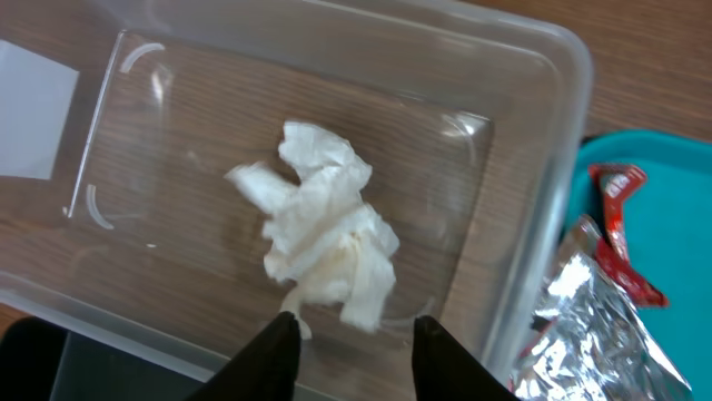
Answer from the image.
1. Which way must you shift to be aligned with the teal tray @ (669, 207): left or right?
right
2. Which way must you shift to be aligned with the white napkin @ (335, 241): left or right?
left
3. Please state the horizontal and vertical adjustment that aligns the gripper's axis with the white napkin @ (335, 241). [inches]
left: 0.5 inches, down: 1.4 inches
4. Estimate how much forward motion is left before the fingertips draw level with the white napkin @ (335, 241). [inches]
3.9 inches
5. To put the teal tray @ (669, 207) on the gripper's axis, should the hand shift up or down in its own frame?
down
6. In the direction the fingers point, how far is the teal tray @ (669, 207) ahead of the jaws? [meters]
0.127 meters
